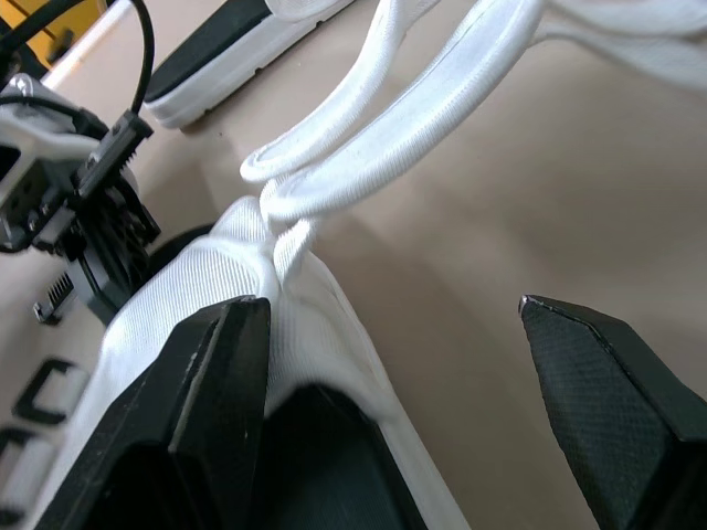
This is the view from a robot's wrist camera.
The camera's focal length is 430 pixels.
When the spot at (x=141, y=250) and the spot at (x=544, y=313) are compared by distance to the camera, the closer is the spot at (x=544, y=313).
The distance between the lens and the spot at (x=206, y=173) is 0.265 metres.
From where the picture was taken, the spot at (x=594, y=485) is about 0.074 metres away.
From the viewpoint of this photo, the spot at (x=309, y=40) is 0.277 metres away.
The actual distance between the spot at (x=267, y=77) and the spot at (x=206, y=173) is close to 0.077 metres.
